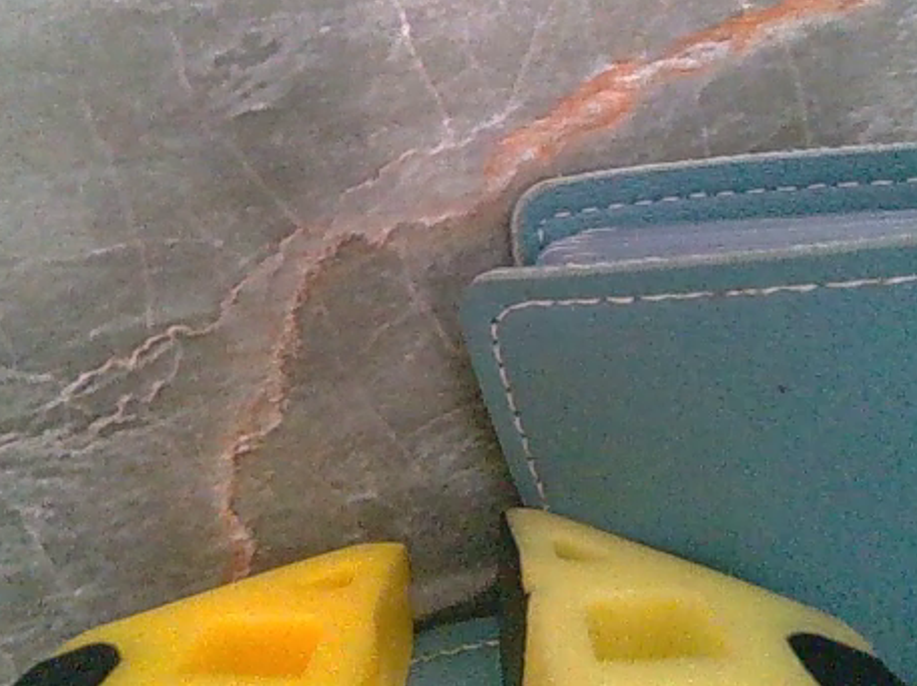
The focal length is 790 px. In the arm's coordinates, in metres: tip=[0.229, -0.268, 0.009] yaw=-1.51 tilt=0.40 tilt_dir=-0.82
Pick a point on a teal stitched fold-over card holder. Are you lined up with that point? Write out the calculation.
Teal stitched fold-over card holder: at (801, 372)
Where the gripper would land: (449, 545)
Error right in the picture ≈ 0.026 m
Error up in the picture ≈ 0.028 m
Picture right, in the arm's axes = (cos(yaw), sin(yaw)) = (cos(-1.51), sin(-1.51)) = (0.061, -0.998)
Picture up, in the arm's axes = (-sin(yaw), cos(yaw)) = (0.998, 0.061)
Move = error right * picture right + error up * picture up = 0.026 * (0.061, -0.998) + 0.028 * (0.998, 0.061) = (0.030, -0.024) m
Target = tip + move = (0.229, -0.268) + (0.030, -0.024) = (0.259, -0.292) m
Distance to move = sqrt(0.030^2 + (-0.024)^2) = 0.038 m
Lined up (within 0.02 m)? 0.038 >= 0.02, so no
